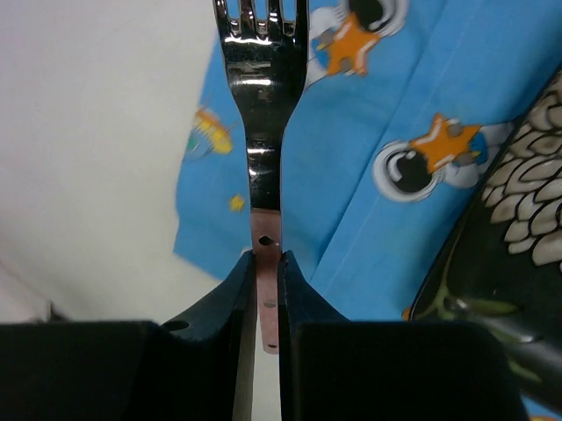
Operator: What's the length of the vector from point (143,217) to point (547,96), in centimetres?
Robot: 29 cm
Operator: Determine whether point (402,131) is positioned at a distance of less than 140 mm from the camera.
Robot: nope
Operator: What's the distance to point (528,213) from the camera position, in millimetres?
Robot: 180 mm
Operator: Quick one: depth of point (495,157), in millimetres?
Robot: 173 mm
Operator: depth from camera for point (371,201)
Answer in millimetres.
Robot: 219 mm
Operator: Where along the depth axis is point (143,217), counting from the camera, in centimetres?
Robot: 31 cm
